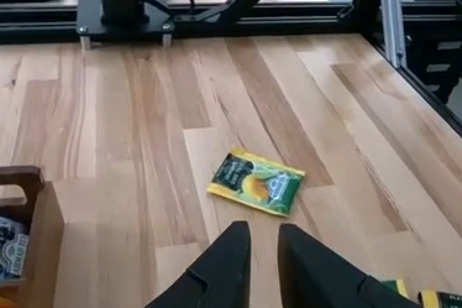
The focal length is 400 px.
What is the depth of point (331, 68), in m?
0.548
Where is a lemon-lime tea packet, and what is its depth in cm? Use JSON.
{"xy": [255, 182], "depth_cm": 37.4}
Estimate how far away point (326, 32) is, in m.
0.622
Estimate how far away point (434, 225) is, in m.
0.360
